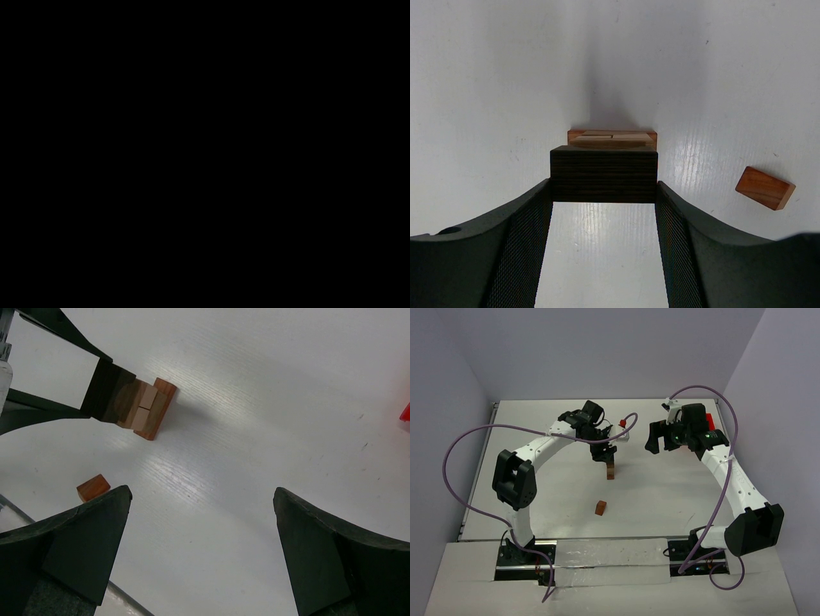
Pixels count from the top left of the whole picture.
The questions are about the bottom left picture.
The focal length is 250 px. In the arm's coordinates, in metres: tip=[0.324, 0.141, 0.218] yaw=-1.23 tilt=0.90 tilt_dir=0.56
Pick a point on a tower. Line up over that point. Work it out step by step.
Tower: at (152, 408)
Going straight down, the gripper lands at: (248, 473)
Offset right in the image ~ -0.122 m
Offset up in the image ~ 0.089 m
Image right, in the arm's axes = (cos(yaw), sin(yaw)) = (cos(-1.23), sin(-1.23)) = (0.334, -0.942)
Image up, in the arm's axes = (-sin(yaw), cos(yaw)) = (0.942, 0.334)
Move = offset right * image right + offset up * image up = -0.122 * (0.334, -0.942) + 0.089 * (0.942, 0.334) = (0.043, 0.145) m
Target = tip + move = (0.324, 0.141) + (0.043, 0.145) = (0.367, 0.286) m
Distance to move = sqrt(0.043**2 + 0.145**2) = 0.151 m
Lined up before the move (within 0.02 m)? 0.151 >= 0.02, so no
